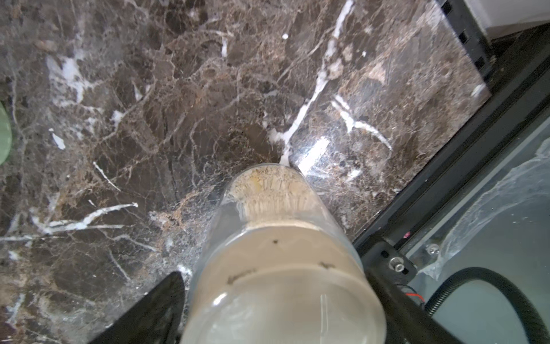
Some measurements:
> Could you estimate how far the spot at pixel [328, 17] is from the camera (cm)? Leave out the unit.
13.9
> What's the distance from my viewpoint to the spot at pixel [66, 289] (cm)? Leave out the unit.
18.4
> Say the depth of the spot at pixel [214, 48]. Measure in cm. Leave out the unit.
13.7
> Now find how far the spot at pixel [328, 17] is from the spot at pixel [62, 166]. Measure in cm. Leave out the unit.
22.9
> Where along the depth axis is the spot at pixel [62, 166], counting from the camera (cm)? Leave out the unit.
15.0
